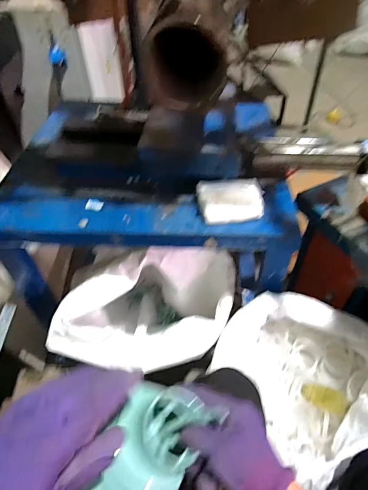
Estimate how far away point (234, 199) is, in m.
0.648
